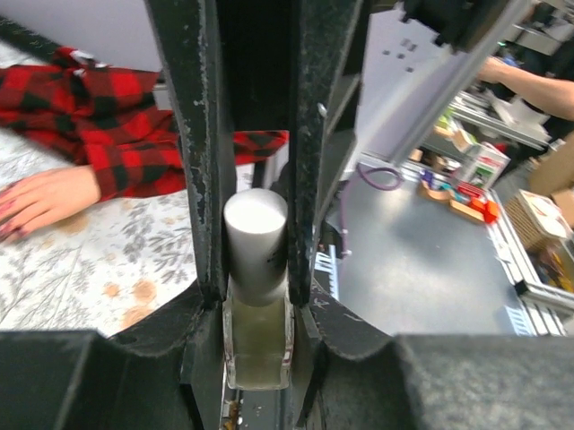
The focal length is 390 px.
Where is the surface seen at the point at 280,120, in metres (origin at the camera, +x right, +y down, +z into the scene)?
(-0.003, -0.036, 0.148)

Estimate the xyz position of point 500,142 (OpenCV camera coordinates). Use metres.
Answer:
(0.694, -0.235, 1.293)

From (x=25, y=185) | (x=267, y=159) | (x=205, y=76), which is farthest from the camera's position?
(x=267, y=159)

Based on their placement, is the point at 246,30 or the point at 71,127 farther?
the point at 71,127

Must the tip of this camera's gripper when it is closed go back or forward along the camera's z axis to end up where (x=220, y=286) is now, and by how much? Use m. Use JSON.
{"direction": "back", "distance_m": 0.051}

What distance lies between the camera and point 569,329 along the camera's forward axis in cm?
73.2

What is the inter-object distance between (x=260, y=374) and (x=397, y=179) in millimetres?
788

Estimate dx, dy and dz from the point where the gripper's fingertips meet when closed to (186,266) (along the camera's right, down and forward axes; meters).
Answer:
(-0.123, 0.049, 0.361)

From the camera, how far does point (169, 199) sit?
1.887 ft

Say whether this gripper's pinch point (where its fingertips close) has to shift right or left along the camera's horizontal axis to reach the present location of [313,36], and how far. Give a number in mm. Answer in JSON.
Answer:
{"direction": "right", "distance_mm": 18}

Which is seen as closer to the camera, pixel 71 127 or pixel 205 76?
pixel 205 76

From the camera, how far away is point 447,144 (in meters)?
1.04

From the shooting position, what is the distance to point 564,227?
2.52m

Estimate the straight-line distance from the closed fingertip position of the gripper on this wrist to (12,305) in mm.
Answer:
382

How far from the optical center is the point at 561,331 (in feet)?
2.38

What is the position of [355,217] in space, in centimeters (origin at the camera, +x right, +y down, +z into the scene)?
(12.5, 0.4, 71.8)

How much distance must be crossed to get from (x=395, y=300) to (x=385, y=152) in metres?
0.38

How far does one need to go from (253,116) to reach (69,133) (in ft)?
1.68

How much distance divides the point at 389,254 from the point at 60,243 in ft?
1.69

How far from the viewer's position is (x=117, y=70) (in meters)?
0.58

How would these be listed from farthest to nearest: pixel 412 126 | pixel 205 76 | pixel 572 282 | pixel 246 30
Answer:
pixel 572 282
pixel 412 126
pixel 246 30
pixel 205 76

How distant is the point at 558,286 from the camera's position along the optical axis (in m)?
2.25

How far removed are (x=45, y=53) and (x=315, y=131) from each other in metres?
0.77

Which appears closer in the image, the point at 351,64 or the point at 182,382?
the point at 182,382

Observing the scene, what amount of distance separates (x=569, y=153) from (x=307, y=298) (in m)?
3.49

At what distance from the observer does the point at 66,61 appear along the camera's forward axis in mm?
597

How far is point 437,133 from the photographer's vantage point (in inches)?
41.82
